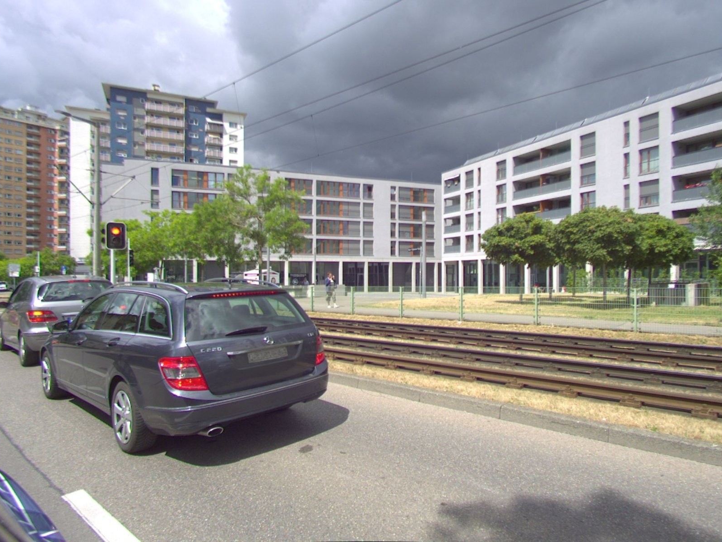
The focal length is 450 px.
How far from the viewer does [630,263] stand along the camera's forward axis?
22.3m

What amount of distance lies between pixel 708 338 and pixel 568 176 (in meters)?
42.7

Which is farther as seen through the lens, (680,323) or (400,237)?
(400,237)

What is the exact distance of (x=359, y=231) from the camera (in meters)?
67.9

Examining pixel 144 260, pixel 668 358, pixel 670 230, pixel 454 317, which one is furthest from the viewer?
pixel 144 260

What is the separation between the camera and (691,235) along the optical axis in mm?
22666

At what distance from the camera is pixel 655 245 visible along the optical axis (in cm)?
1945

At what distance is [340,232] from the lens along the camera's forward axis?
66.9m

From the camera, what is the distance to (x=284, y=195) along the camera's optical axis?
100 ft

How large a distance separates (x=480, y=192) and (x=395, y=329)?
47346mm

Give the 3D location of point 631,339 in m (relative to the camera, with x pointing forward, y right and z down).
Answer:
(9.64, 5.86, 1.44)

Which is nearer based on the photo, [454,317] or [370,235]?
[454,317]

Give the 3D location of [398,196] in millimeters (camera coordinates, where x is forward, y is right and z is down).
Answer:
(70378, 5917, -11388)

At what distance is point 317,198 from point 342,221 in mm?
4882

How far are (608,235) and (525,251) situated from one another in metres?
3.56

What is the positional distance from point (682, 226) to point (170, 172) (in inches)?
2213

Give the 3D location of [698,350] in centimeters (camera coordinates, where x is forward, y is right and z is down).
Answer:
(879, 670, 153)

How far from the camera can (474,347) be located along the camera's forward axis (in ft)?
33.2

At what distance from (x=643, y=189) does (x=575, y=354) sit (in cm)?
3710

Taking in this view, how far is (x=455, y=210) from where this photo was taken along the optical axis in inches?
2452

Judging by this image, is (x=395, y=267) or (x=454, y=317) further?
(x=395, y=267)

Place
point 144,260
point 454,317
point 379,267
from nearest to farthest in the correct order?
point 454,317 < point 144,260 < point 379,267

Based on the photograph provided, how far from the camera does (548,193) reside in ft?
156
